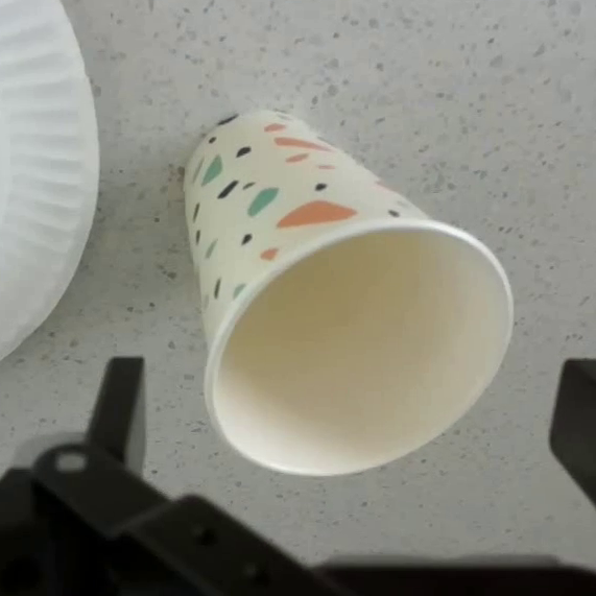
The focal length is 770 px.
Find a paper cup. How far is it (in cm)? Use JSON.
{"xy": [357, 293], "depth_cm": 22.3}
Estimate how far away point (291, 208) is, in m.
0.193
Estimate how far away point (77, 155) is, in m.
0.248
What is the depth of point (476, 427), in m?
0.400
